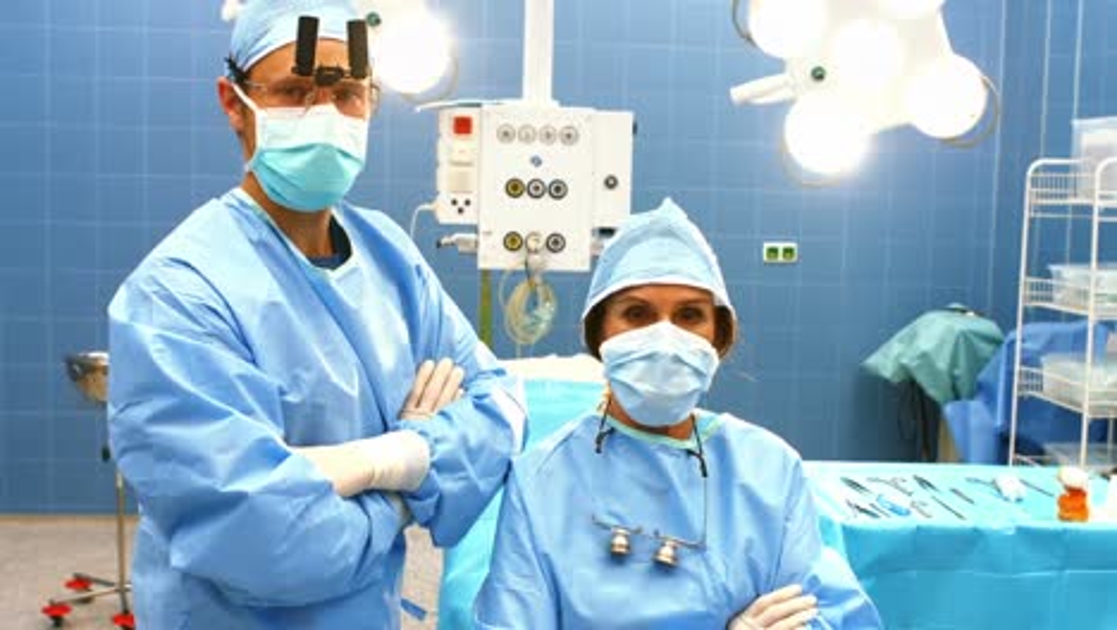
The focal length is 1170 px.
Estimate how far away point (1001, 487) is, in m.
2.533
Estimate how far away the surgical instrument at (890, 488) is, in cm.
259.6
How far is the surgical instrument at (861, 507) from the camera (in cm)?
235.5
